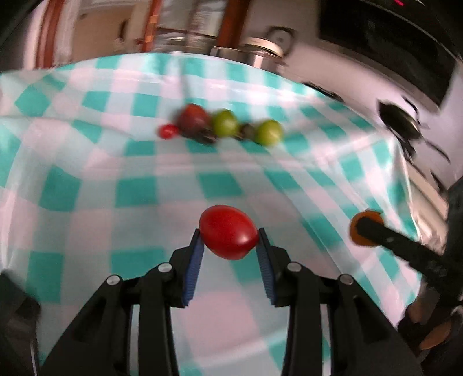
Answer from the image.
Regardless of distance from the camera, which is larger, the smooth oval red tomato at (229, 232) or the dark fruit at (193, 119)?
the dark fruit
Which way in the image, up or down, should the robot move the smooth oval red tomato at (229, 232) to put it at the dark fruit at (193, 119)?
up
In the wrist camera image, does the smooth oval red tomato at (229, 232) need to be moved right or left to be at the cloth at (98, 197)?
left
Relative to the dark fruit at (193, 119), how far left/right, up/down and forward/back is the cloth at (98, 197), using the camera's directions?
101 mm left, 140 mm down and 122 mm back
